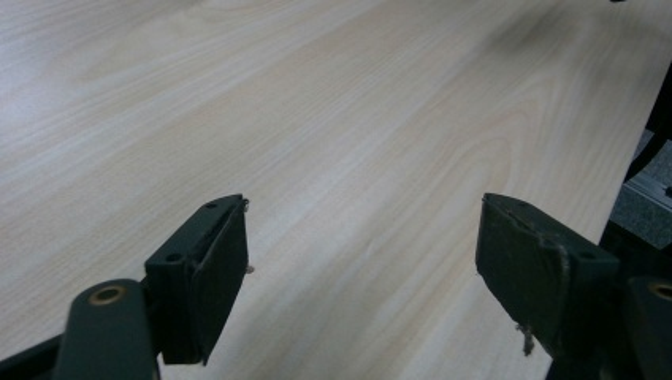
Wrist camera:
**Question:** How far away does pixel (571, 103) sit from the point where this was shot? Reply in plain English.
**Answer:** Pixel (571, 103) is at a depth of 0.23 m.

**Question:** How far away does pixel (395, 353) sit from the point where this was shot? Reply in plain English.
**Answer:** Pixel (395, 353) is at a depth of 0.12 m.

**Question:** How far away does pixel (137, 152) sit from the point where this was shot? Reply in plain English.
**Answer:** Pixel (137, 152) is at a depth of 0.15 m.

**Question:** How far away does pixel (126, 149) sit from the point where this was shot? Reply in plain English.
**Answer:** Pixel (126, 149) is at a depth of 0.15 m.

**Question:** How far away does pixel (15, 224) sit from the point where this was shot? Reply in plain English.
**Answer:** Pixel (15, 224) is at a depth of 0.13 m.

